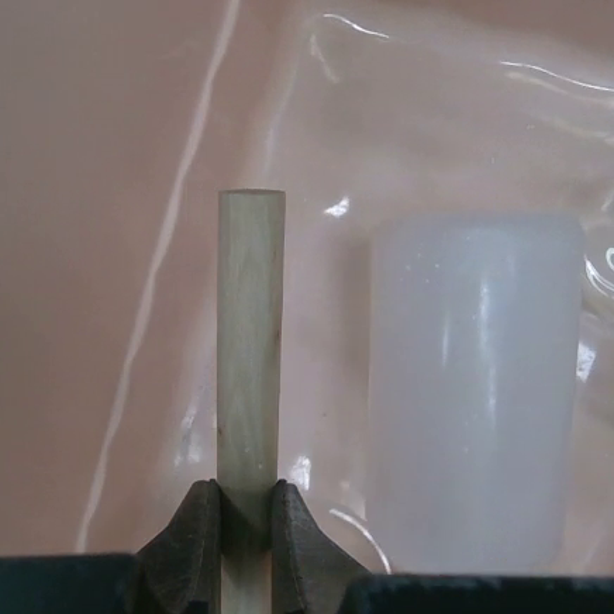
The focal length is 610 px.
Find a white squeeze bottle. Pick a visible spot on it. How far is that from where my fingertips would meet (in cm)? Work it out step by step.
Where the fingertips would meet: at (248, 496), depth: about 14.6 cm
White squeeze bottle: at (475, 402), depth: about 16.4 cm
Forward = object depth - fingertip depth = 16.4 - 14.6 = 1.8 cm
Right of the fingertips: about 6.0 cm
Down from the fingertips: about -2.1 cm
Straight-line distance = sqrt(forward^2 + right^2 + down^2) = sqrt(1.8^2 + 6.0^2 + (-2.1)^2) = 6.6 cm
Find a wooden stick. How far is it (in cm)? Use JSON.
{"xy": [251, 324], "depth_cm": 12.6}
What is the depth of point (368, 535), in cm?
22.5
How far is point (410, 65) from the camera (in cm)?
20.3
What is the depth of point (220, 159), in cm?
21.1
